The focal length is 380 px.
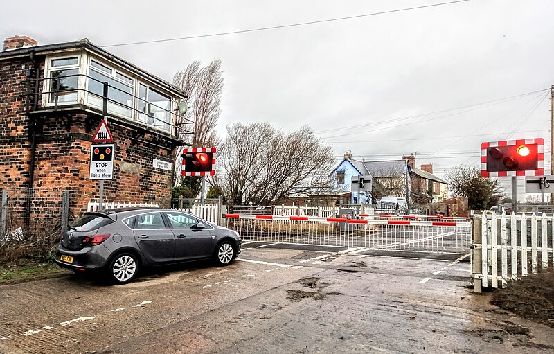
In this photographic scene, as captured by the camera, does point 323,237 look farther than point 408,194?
No

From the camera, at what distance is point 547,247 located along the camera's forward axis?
6199mm

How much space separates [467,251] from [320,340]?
10104 millimetres

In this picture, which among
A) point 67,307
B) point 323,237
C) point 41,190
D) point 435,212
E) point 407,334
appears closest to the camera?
point 407,334

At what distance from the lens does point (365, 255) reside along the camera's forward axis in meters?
11.4

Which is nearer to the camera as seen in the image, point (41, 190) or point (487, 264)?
point (487, 264)

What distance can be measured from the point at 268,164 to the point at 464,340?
17.3 metres

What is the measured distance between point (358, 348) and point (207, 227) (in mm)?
5564

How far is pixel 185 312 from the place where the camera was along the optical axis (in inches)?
215

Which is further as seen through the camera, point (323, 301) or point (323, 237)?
point (323, 237)

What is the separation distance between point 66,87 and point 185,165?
170 inches

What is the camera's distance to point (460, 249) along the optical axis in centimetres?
1305

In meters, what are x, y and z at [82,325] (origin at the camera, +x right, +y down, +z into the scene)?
(-2.52, 1.91, 4.92)

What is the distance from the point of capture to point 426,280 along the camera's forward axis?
25.8ft

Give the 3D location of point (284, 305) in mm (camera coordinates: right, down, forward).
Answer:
(111, 1959, 5824)

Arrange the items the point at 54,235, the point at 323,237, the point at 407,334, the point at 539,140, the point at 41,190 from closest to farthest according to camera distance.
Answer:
the point at 407,334 → the point at 539,140 → the point at 54,235 → the point at 41,190 → the point at 323,237

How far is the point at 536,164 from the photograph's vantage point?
24.2 feet

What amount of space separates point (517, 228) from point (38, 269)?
9.71 metres

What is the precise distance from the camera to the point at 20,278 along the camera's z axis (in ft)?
24.6

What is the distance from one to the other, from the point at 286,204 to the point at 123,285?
1562 cm

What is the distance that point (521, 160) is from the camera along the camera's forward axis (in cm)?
753

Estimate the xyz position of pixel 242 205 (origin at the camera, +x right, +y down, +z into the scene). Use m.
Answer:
(-1.93, 1.57, 21.05)

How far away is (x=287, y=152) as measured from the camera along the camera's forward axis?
2133 centimetres
